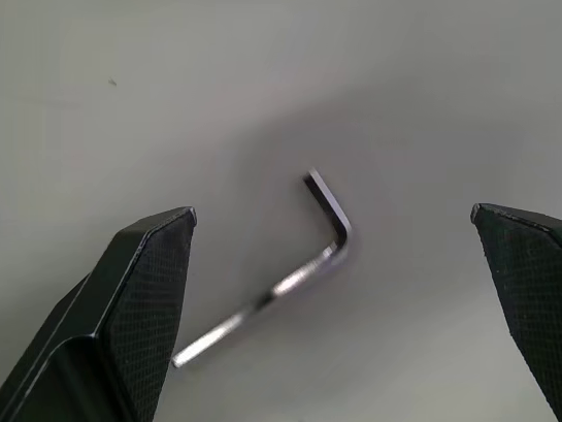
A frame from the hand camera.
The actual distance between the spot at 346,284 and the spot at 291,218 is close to 0.03 m.
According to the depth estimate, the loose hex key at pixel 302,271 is 0.13 m from the camera.
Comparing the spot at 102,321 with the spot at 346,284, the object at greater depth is the spot at 346,284.
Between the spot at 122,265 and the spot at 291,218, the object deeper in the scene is the spot at 291,218.
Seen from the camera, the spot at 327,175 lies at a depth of 0.13 m.
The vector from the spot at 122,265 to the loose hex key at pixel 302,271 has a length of 0.07 m.
